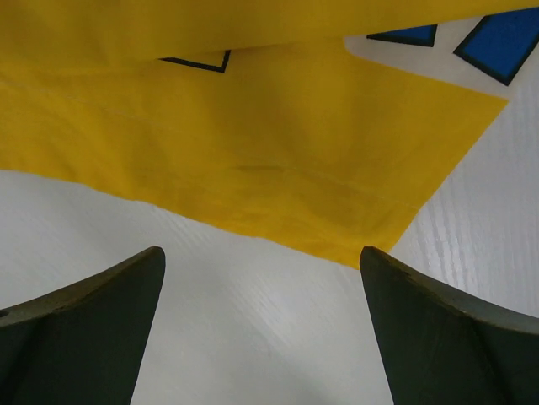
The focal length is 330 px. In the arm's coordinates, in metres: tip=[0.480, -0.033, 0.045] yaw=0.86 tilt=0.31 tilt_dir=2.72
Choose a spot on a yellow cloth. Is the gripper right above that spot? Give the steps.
Yellow cloth: pixel (253, 152)
Where the gripper would land: (266, 219)
Offset right in the image ≈ -0.006 m
Offset up in the image ≈ 0.038 m
Image right, in the arm's axes = (cos(yaw), sin(yaw)) = (cos(0.86), sin(0.86)) = (0.652, 0.758)
Image up, in the arm's axes = (-sin(yaw), cos(yaw)) = (-0.758, 0.652)
Move = offset right * image right + offset up * image up = -0.006 * (0.652, 0.758) + 0.038 * (-0.758, 0.652) = (-0.033, 0.020) m
Goal = tip + move = (0.480, -0.033) + (-0.033, 0.020) = (0.447, -0.013) m
Distance to move = sqrt((-0.033)^2 + 0.020^2) = 0.039 m
Lined up (within 0.02 m)? 0.039 >= 0.02, so no
